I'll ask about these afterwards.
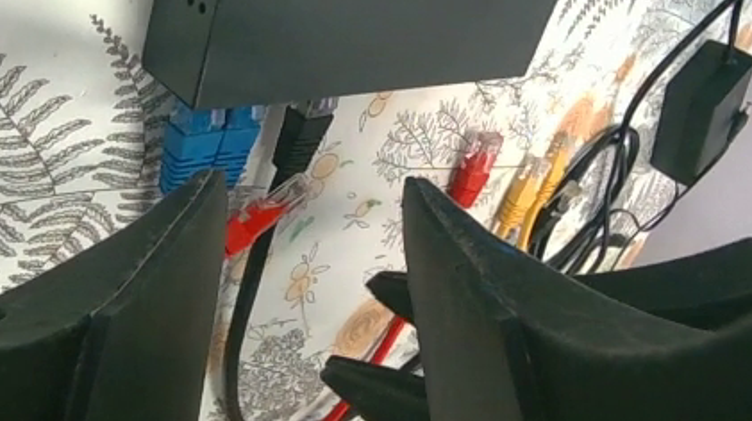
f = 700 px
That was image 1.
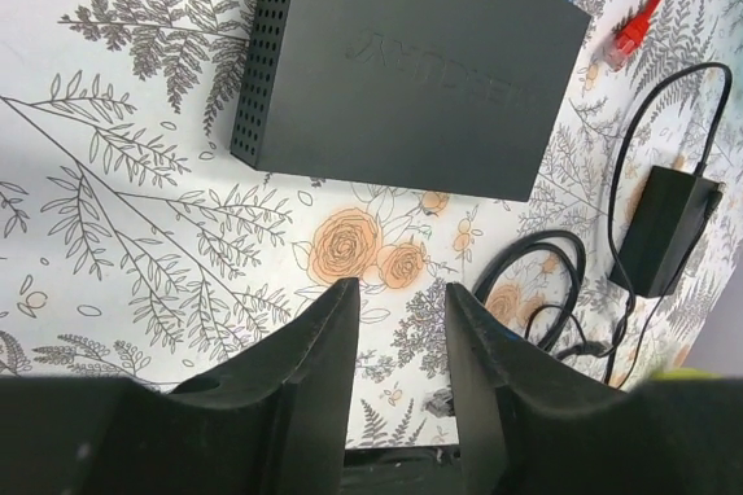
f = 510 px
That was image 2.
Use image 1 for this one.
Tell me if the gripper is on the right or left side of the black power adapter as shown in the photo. left
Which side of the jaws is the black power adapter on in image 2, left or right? right
